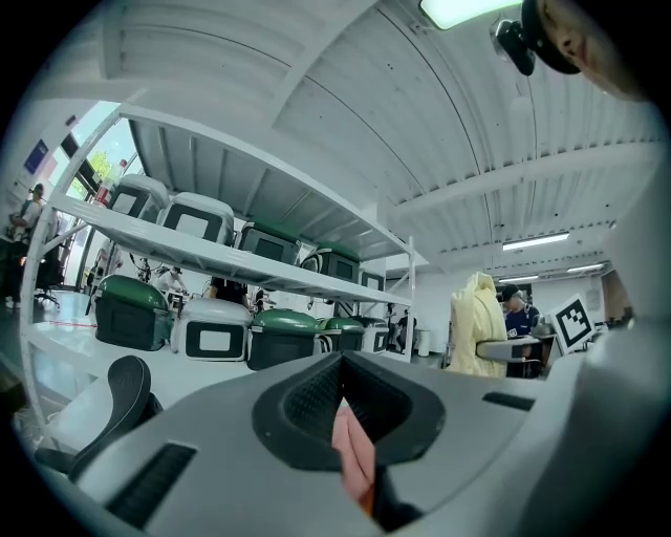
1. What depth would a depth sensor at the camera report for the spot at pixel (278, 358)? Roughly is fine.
about 56cm
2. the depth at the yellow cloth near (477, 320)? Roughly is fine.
about 18cm
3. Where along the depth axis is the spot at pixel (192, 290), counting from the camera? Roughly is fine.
about 296cm
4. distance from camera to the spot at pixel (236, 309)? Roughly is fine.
about 59cm
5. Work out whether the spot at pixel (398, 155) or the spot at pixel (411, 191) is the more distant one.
the spot at pixel (411, 191)
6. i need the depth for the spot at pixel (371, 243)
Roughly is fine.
about 114cm
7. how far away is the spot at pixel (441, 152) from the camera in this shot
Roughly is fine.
about 114cm
